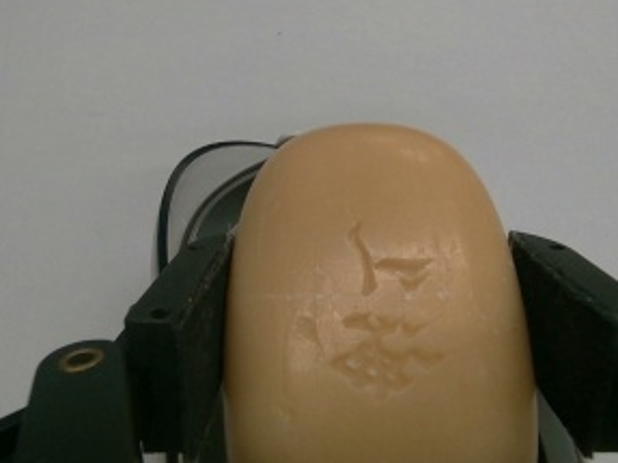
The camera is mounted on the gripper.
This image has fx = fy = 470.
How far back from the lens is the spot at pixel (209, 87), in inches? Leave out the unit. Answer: 8.6
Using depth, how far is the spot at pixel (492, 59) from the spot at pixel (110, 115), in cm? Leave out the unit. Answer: 18.5
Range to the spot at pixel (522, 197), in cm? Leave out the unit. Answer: 19.2
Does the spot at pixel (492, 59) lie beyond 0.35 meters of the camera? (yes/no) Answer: No
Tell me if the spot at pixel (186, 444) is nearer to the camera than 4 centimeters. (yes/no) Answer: No
